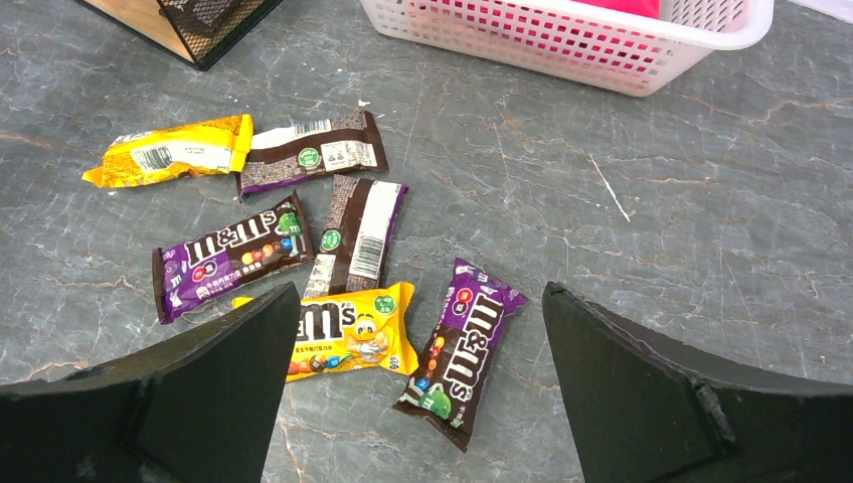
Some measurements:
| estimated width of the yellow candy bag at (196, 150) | 4.0 cm |
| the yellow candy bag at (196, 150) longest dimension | 11.7 cm |
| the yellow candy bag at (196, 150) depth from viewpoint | 34.0 cm |
